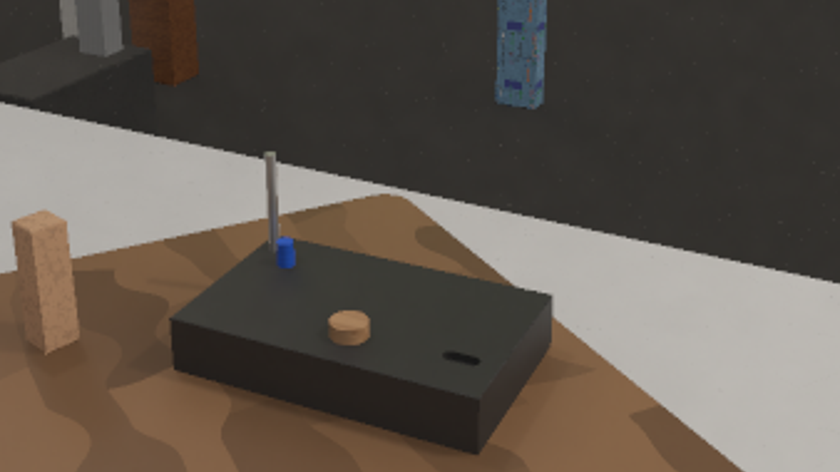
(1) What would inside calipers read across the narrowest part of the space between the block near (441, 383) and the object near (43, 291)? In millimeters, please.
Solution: 56
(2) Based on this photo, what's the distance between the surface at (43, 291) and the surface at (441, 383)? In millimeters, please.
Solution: 195
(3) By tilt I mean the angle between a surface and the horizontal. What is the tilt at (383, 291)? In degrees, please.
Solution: 0
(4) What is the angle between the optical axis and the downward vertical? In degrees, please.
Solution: 64
